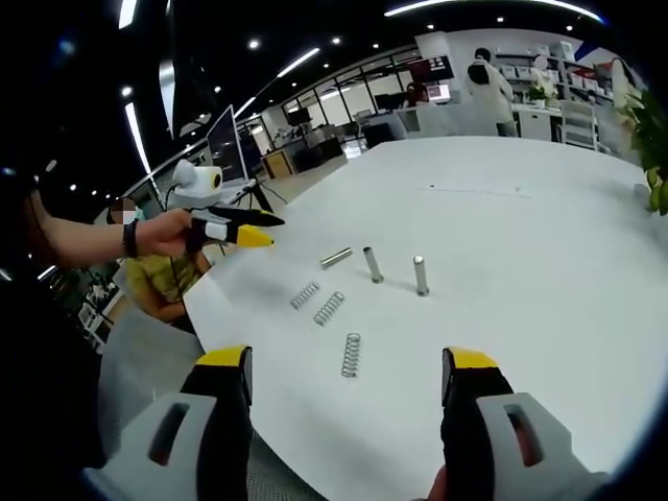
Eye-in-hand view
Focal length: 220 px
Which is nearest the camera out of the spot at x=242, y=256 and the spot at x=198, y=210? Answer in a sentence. I'd say the spot at x=198, y=210.
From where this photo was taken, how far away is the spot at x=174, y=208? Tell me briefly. 27.4 cm from the camera.
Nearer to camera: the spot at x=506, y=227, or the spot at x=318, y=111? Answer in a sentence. That's the spot at x=506, y=227.
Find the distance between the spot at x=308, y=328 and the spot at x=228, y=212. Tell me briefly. About 21.8 cm.
